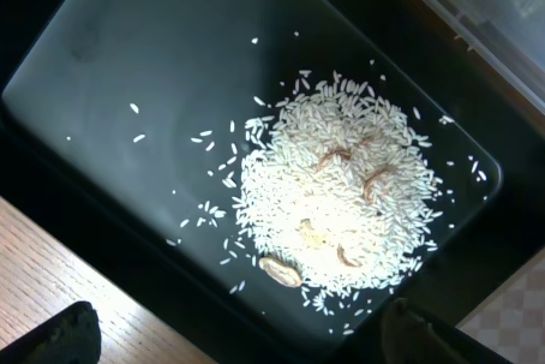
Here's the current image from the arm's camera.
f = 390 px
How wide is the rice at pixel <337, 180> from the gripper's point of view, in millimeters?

About 122 mm.

